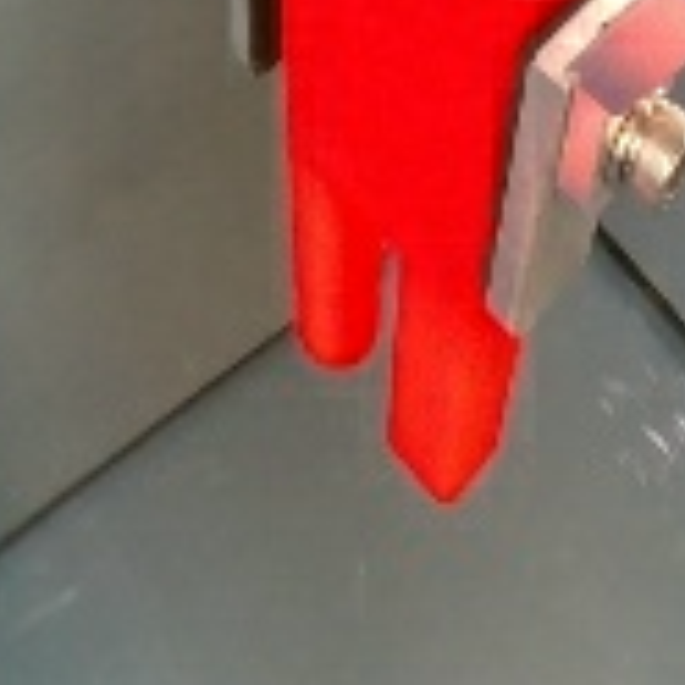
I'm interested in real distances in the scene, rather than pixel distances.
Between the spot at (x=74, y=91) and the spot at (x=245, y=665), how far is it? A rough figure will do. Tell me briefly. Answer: That's roughly 18 cm.
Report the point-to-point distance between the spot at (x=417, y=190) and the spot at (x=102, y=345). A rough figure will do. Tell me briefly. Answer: Around 24 cm.
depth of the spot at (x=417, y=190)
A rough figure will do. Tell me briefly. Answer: Roughly 14 cm from the viewpoint.
